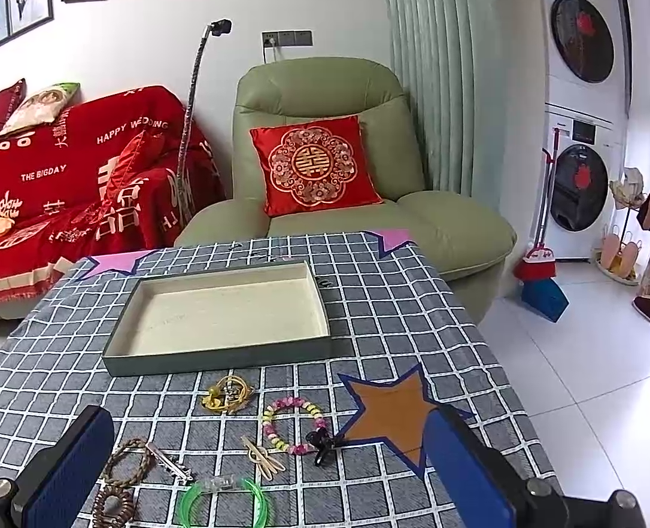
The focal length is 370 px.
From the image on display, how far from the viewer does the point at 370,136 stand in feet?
4.578

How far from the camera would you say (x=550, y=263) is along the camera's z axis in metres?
1.505

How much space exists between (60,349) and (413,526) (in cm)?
52.9

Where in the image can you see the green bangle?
(225, 513)

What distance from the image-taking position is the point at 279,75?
140.0 centimetres

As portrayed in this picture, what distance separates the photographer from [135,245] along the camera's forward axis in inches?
43.19

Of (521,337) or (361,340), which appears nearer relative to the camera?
(361,340)

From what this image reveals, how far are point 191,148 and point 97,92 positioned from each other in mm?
761

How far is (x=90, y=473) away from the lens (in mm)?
73

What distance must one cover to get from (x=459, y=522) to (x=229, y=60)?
2024 millimetres

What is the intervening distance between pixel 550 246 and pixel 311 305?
1784mm

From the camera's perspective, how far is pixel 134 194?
1036 millimetres

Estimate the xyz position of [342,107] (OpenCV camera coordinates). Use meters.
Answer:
(0.089, -0.642, 1.420)

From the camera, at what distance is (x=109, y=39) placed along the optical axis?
150.9cm

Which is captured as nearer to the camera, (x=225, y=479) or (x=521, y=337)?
(x=225, y=479)

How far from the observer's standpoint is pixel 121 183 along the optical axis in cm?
119.7

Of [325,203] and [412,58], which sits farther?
[412,58]

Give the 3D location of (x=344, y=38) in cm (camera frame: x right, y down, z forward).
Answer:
(14.9, -120.9, 171.2)

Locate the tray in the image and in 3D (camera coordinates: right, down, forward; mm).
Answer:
(218, 360), at (-126, 114, 412)
